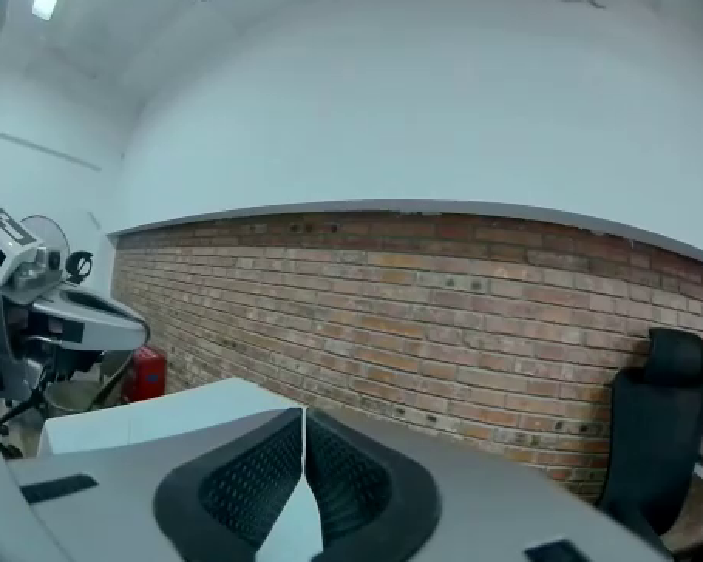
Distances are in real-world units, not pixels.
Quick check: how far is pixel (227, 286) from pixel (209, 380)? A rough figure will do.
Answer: Approximately 0.54 metres
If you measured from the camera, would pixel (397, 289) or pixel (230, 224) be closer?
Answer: Pixel (397, 289)
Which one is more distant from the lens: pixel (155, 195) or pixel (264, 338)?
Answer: Pixel (155, 195)
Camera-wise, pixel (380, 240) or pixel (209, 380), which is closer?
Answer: Pixel (380, 240)
